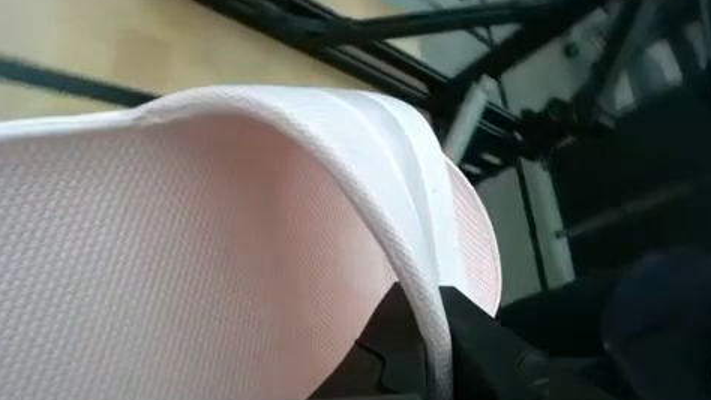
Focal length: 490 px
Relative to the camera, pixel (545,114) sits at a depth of 32 inches.
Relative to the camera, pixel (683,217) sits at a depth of 86 inches.
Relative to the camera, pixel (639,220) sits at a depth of 92 inches.
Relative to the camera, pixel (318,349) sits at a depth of 6 inches.
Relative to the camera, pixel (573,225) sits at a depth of 101 inches.
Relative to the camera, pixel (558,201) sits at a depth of 106 inches.
